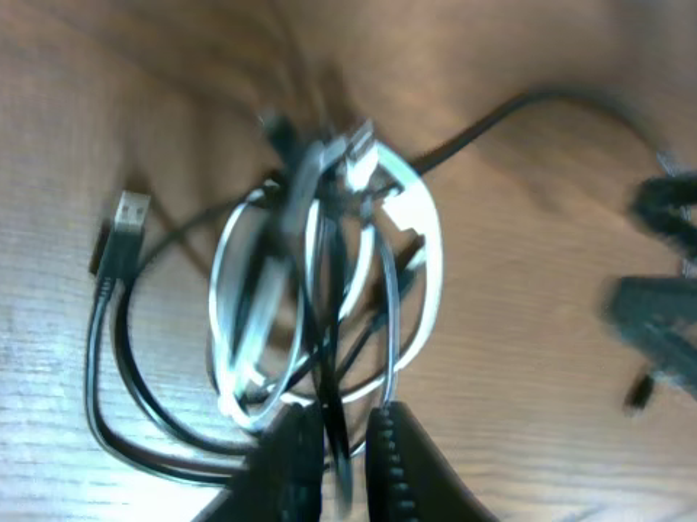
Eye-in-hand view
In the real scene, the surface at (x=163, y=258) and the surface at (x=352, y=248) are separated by 82 mm, point to point.
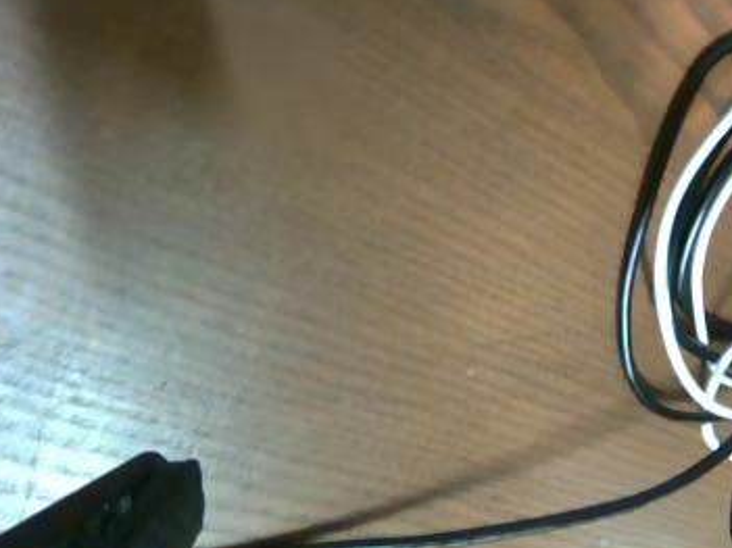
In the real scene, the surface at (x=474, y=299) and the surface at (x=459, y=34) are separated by 72 mm, point to point.
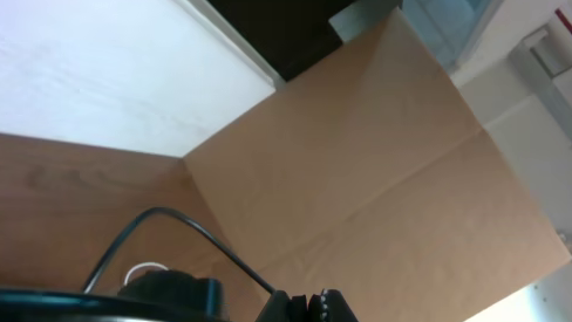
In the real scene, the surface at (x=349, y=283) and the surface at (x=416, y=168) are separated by 375 mm, point to point.
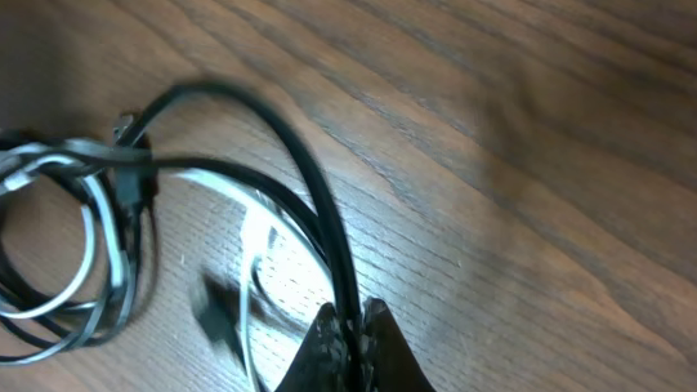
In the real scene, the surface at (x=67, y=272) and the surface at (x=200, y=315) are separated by 81 mm, point to point.
